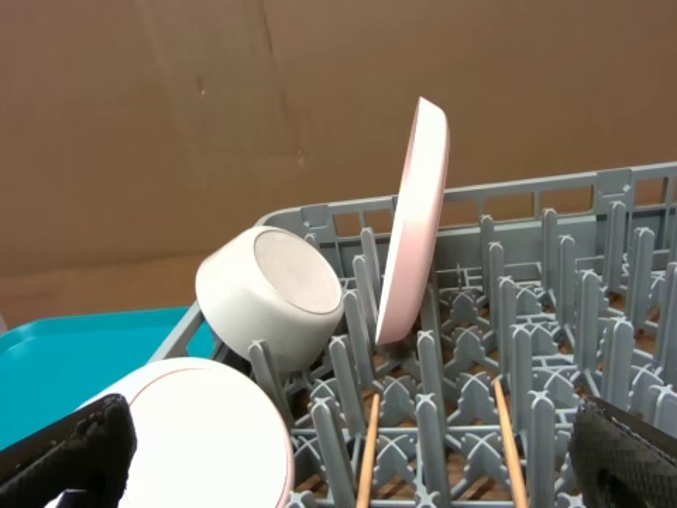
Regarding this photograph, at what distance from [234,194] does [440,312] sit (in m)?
0.35

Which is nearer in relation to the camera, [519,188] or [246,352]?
[246,352]

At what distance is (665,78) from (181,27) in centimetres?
56.6

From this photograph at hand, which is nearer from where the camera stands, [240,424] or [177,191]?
[240,424]

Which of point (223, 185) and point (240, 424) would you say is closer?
point (240, 424)

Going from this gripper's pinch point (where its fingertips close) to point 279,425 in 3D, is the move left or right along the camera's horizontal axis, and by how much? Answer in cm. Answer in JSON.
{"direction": "left", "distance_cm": 3.2}

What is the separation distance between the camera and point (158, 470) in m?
0.20

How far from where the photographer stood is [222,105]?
593mm

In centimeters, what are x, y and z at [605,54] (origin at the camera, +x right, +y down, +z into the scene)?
(29.9, -22.3, 49.9)

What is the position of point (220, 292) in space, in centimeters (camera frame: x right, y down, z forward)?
(-8.1, 2.7, 31.8)

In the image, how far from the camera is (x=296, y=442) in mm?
315

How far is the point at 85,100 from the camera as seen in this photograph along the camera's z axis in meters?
0.62

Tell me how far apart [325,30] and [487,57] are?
19.1 cm

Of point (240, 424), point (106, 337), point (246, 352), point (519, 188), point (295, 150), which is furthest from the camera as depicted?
point (295, 150)

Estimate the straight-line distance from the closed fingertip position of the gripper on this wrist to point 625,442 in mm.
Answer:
50

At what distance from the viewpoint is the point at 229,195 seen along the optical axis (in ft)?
2.14

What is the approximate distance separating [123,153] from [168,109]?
0.10 metres

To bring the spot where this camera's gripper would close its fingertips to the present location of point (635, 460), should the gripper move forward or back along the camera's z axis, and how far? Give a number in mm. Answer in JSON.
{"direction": "back", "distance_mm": 22}

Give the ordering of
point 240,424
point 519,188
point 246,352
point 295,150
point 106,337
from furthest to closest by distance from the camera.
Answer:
point 295,150
point 106,337
point 519,188
point 246,352
point 240,424

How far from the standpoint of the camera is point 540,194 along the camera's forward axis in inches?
16.98

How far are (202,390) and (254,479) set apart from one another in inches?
2.07

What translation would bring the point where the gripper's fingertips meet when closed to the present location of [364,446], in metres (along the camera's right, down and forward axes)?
(0.015, 0.094, 0.210)

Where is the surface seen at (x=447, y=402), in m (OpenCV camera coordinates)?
(0.080, 0.108, 0.332)

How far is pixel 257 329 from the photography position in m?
0.32

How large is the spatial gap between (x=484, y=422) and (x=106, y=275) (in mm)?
601

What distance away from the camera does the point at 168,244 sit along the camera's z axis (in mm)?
706

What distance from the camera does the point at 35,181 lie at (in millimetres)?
690
